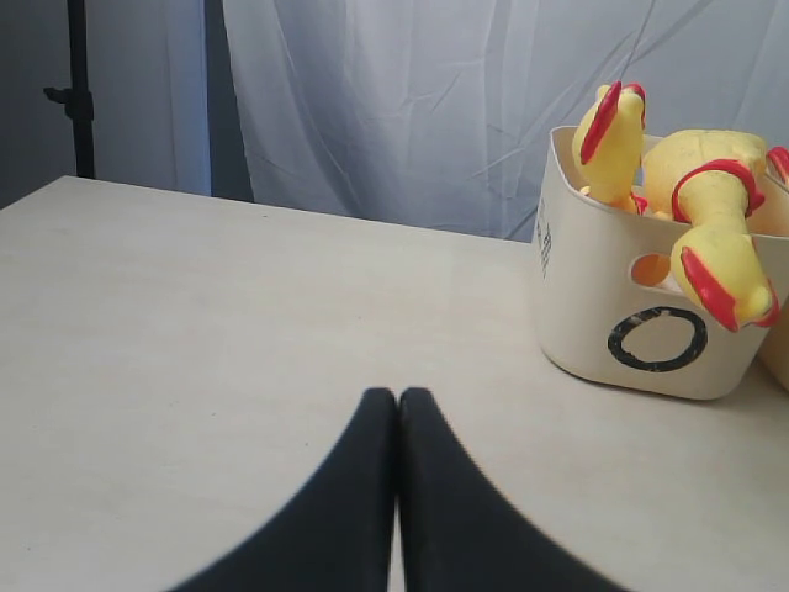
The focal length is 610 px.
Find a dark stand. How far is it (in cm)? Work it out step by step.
Location: (78, 99)
Endpoints: (44, 92), (87, 88)
Apparent span = √((87 - 44)² + (92 - 88)²) = 43 px
Actual span ≈ 5.4 cm
Depth = focal length × actual span / apparent span = 610 × 5.4 / 43 = 76.6 cm
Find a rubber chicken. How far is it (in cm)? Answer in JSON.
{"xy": [609, 135], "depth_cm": 33.3}
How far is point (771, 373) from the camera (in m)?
0.50
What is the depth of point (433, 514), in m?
0.07
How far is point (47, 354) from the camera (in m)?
0.43
